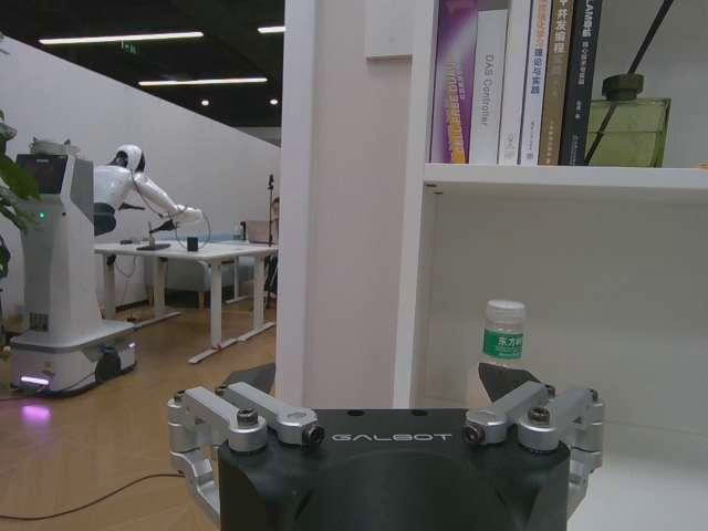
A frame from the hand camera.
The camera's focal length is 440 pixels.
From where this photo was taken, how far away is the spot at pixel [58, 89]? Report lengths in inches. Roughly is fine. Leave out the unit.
140
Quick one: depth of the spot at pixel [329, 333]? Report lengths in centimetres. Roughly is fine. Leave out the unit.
76
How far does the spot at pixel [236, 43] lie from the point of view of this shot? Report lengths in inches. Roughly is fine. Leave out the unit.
232
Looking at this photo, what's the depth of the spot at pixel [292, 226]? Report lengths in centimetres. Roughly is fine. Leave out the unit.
74
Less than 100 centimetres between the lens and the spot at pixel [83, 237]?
nope
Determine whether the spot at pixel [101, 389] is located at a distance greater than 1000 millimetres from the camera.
yep
